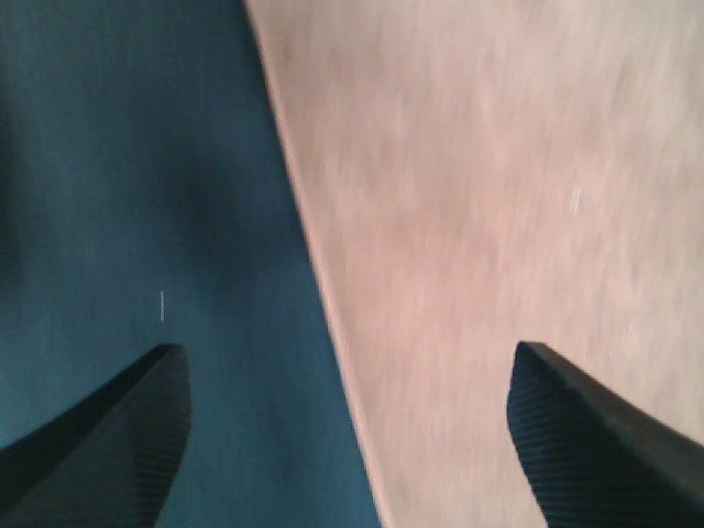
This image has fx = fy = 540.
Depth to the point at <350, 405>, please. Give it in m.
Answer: 0.27 m.
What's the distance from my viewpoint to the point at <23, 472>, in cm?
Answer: 7 cm.
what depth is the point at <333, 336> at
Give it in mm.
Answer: 267 mm.
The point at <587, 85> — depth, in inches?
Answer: 11 in.
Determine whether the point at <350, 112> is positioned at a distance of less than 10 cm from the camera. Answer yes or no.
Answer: No.
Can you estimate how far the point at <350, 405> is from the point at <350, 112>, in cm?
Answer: 14 cm.
